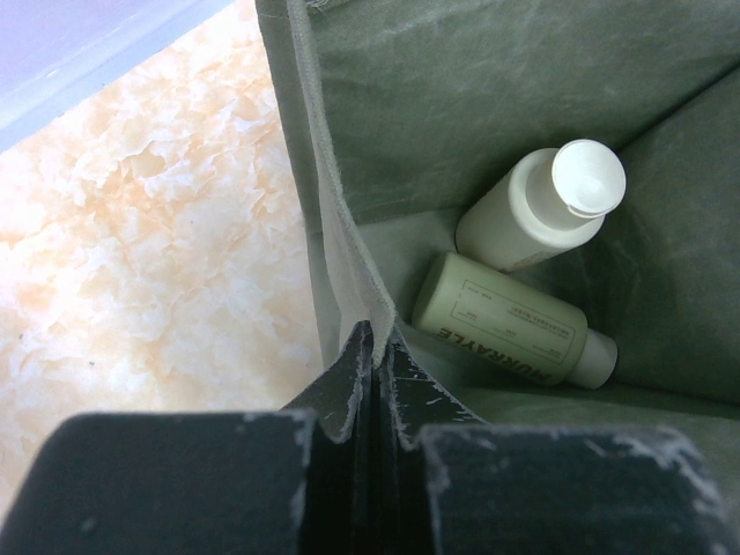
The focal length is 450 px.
**How far are the fingers' ends from the pale cylinder at (x=509, y=335) (m)?**
0.205

**how much do we shift the wrist sideways to center the fingers on the capped bottle at (x=544, y=208)
(Unit: m) Use signs: + is right.**
0.099

**In the direction the gripper is pointing, how far off is the capped bottle at (x=544, y=208) (m)?**
0.127

